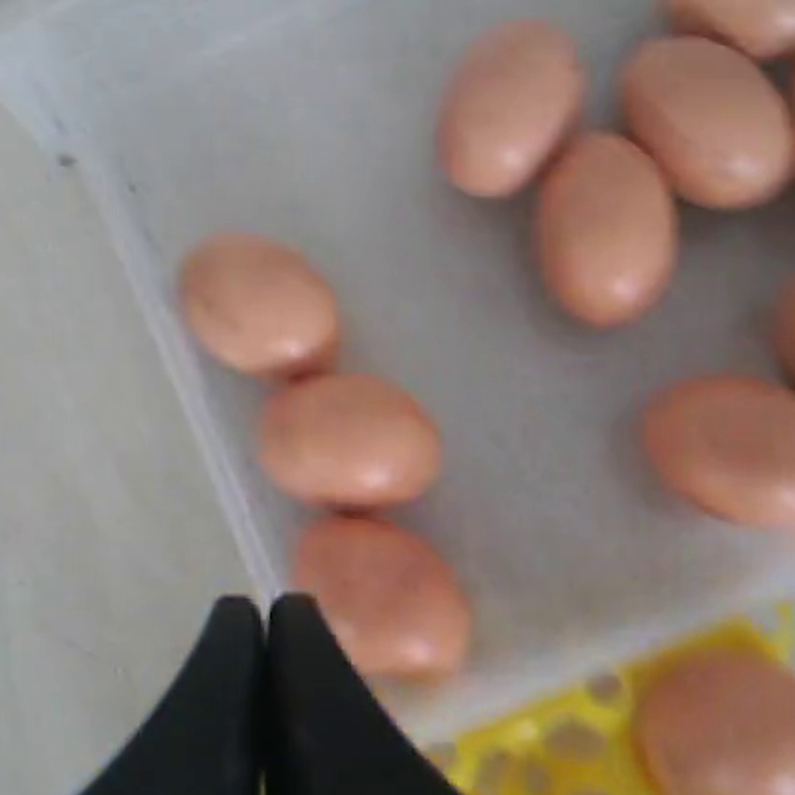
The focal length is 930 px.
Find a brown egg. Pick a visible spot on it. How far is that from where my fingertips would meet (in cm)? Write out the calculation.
Where the fingertips would meet: pixel (268, 662), depth ~ 12.0 cm
Brown egg: pixel (705, 112), depth ~ 28.2 cm
Forward = object depth - fingertip depth = 28.2 - 12.0 = 16.2 cm
Right of the fingertips ~ 13.0 cm
Down from the fingertips ~ -12.3 cm
Straight-line distance = sqrt(forward**2 + right**2 + down**2) = sqrt(16.2**2 + 13.0**2 + (-12.3)**2) = 24.1 cm
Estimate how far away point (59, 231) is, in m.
0.352
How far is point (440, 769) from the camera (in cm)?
26.4
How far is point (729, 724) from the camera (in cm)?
23.7
